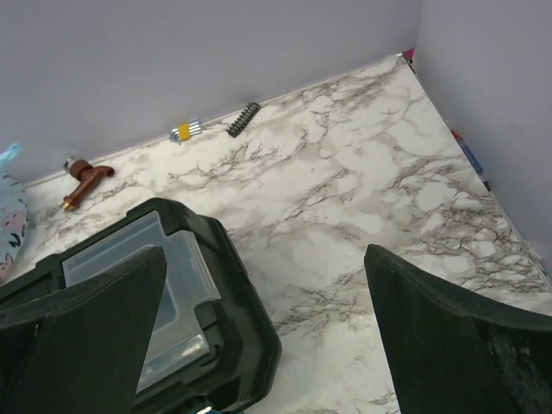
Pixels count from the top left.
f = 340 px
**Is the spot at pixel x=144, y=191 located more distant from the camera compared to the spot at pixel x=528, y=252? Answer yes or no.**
yes

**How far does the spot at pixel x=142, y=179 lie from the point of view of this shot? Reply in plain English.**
About 60.2cm from the camera.

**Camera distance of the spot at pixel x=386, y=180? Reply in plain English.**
The depth is 51.1cm.

